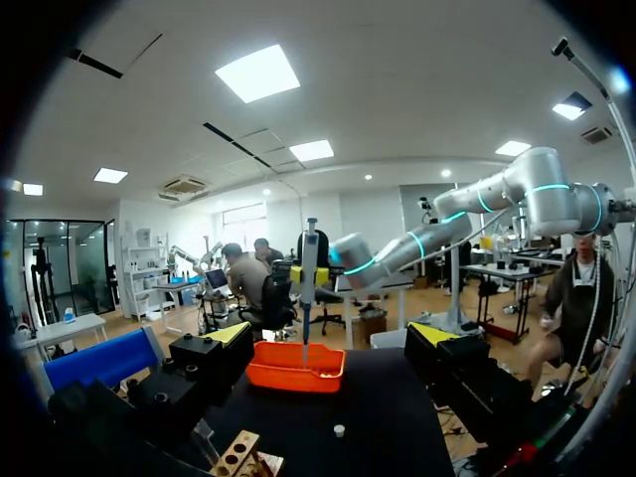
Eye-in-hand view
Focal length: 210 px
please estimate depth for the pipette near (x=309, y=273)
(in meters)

0.35 m.

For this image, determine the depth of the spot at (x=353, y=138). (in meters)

2.78 m.

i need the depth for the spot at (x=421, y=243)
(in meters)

0.56 m.

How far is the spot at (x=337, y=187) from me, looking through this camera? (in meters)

5.01 m.

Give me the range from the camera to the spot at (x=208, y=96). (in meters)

1.36 m.

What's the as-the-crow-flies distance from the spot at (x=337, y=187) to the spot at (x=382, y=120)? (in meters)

2.78 m.

